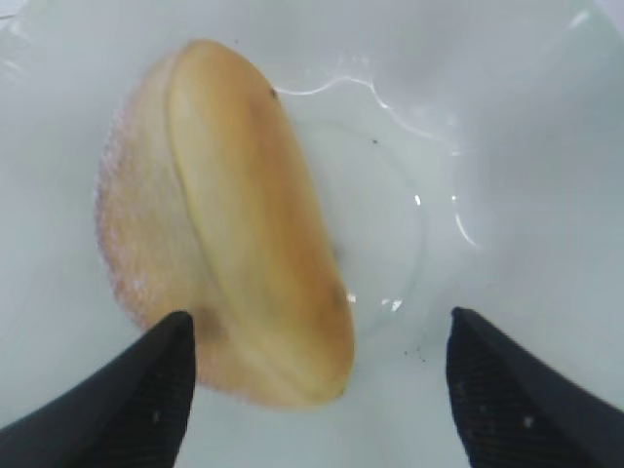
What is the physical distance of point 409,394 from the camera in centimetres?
19.1

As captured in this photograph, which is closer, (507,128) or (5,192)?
(5,192)

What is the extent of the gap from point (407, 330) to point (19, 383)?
154 millimetres

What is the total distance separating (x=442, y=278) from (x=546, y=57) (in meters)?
0.087

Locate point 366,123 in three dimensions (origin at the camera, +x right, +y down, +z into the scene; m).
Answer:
(0.022, -0.039, 0.196)

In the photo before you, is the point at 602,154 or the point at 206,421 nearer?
the point at 602,154

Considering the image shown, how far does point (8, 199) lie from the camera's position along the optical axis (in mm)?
145

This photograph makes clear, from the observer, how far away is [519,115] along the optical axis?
0.565 ft

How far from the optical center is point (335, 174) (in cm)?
19.5

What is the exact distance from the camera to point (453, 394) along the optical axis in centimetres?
11.5

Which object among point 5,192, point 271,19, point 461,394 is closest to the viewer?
point 461,394

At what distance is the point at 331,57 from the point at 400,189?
59 mm

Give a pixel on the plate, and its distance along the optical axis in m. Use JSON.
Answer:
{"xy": [487, 146], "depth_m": 0.183}

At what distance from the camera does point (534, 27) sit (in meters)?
0.160

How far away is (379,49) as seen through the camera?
184mm

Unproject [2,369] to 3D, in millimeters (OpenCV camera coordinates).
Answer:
(-121, 59, 189)

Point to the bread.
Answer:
[235,253]

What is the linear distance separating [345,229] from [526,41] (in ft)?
0.302

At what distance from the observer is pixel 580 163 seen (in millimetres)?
163
